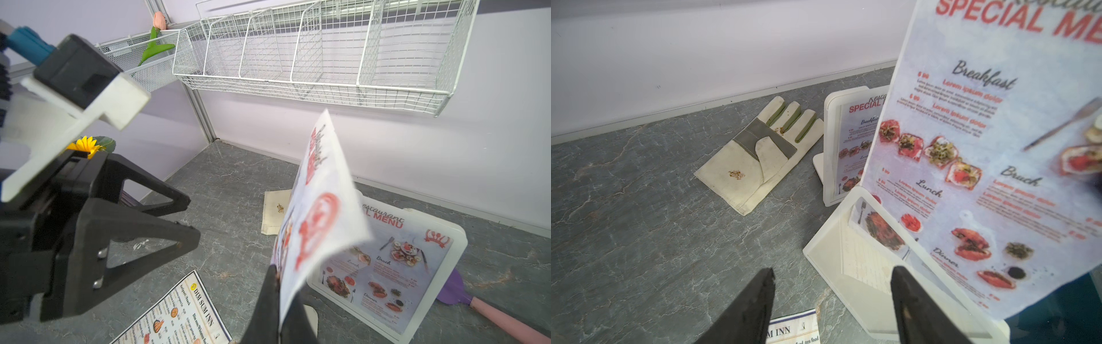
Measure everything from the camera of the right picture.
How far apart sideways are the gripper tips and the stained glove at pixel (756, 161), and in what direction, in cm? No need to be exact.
Left: 15 centimeters.
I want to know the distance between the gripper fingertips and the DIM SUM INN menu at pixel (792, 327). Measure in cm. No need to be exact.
Roughly 28 centimeters.
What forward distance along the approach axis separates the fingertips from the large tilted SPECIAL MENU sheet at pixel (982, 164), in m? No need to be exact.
Roughly 0.05 meters.
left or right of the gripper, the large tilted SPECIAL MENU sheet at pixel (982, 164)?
Right.
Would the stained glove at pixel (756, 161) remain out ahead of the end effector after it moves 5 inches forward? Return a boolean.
True
